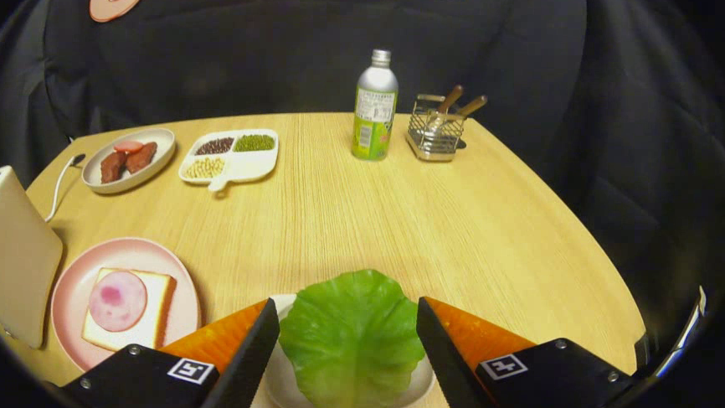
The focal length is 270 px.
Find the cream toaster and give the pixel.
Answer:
(12, 261)

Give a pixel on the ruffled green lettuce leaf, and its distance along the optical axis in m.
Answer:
(350,349), 0.163 m

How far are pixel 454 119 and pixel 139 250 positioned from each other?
488 millimetres

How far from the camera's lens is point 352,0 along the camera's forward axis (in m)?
0.459

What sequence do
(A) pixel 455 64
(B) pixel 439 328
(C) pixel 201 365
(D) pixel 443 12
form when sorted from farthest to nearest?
(A) pixel 455 64, (D) pixel 443 12, (B) pixel 439 328, (C) pixel 201 365

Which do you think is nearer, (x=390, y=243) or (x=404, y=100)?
(x=390, y=243)

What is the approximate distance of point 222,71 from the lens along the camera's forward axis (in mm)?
543

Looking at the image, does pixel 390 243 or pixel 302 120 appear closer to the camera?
pixel 390 243

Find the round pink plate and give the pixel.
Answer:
(72, 301)

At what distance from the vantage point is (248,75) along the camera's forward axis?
1.849ft

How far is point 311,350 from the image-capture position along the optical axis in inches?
6.28

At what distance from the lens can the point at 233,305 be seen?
22.7cm

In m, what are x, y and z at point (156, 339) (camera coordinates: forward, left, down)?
(0.161, 0.178, 0.141)

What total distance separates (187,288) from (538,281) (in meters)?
0.384

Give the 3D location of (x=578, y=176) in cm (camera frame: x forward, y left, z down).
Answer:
(63.4, -65.5, -8.6)

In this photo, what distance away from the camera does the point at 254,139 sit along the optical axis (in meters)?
0.453

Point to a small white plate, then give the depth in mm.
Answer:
(285, 388), 165 mm

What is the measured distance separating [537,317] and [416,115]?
409 mm

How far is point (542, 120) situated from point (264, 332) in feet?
2.958

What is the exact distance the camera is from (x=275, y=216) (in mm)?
331

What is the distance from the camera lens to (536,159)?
77.5 centimetres
